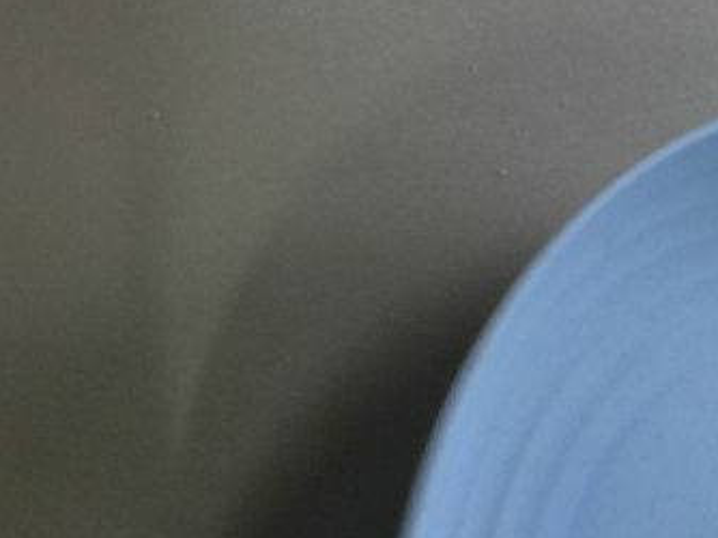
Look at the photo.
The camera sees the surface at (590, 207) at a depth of 17.9 centimeters.
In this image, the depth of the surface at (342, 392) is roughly 19.4 centimeters.
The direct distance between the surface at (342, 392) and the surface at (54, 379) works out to 5.4 centimeters.
